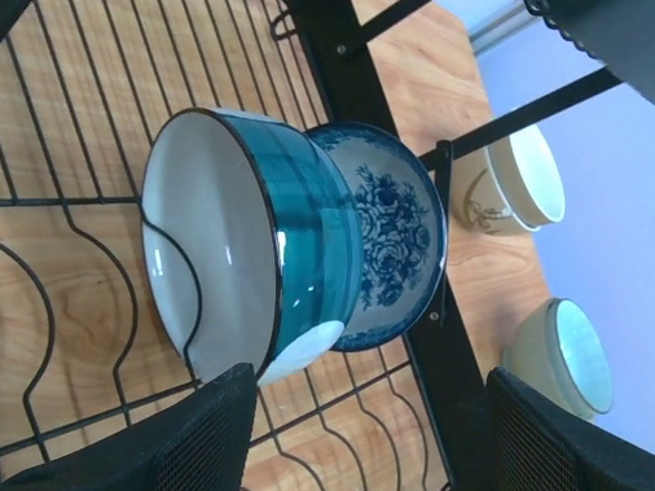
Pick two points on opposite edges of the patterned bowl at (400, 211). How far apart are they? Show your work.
Physical span ~ 11.0 cm
Opposite edges: (371, 126), (395, 338)
Span in the image = sqrt((395 - 371)**2 + (338 - 126)**2) = 213 px
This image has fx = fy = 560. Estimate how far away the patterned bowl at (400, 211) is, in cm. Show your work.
Distance from the camera = focal length * physical span / span in the image = 560 * 11.0 / 213 = 28.9 cm
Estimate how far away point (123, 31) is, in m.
0.31
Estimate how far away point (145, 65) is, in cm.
31.4
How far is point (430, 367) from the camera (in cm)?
38.6
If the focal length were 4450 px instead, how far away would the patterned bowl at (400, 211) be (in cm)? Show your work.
Distance from the camera = focal length * physical span / span in the image = 4450 * 11.0 / 213 = 229.8 cm
